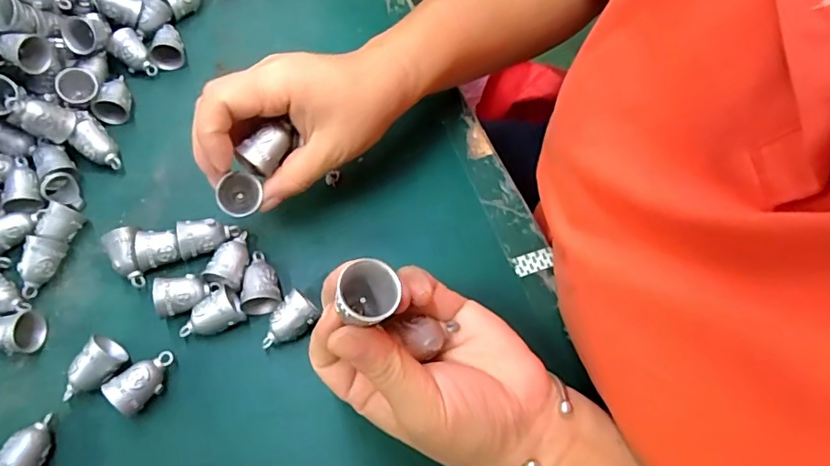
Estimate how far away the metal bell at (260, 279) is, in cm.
31.8
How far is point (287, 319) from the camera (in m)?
0.29
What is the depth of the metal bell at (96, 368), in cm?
29.7
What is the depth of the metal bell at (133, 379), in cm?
29.4
